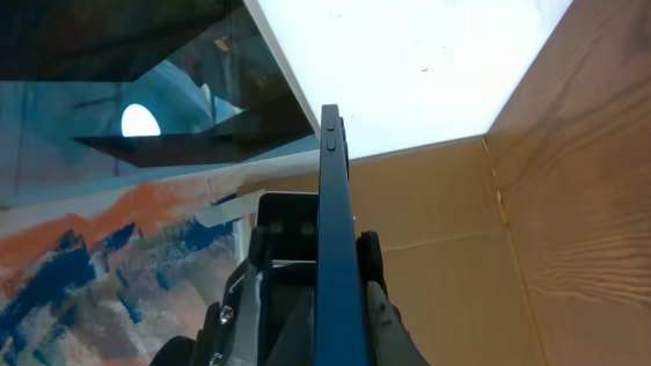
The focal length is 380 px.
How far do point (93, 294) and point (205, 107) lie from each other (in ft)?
1.776

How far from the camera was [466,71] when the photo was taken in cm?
56.1

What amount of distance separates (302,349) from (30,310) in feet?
3.585

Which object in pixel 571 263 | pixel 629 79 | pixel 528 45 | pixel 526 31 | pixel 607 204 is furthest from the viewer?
pixel 571 263

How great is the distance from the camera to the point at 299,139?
0.863 metres

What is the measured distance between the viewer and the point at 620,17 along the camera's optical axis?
362 millimetres

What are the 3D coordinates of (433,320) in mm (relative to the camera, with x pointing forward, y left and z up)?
(799, -231, -292)

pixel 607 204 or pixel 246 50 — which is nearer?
pixel 607 204

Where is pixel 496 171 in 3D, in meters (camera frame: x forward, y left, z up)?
(0.819, -0.375, 0.024)

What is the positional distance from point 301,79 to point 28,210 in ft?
2.766

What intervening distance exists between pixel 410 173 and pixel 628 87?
0.516 metres

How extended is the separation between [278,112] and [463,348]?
0.612 metres

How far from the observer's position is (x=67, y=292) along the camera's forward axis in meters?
0.876

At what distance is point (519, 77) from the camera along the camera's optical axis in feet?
1.958

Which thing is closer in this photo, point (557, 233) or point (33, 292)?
point (557, 233)

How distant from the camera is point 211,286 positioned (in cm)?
84.7

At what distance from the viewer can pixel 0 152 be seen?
0.761m

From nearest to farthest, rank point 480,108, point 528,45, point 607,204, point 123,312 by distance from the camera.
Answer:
point 607,204 < point 528,45 < point 480,108 < point 123,312

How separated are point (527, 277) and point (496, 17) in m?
0.531

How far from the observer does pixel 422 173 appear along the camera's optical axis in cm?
86.4

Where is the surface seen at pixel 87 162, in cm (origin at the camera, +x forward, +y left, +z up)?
(85.2, 53.9, 4.6)

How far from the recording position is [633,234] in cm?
40.4
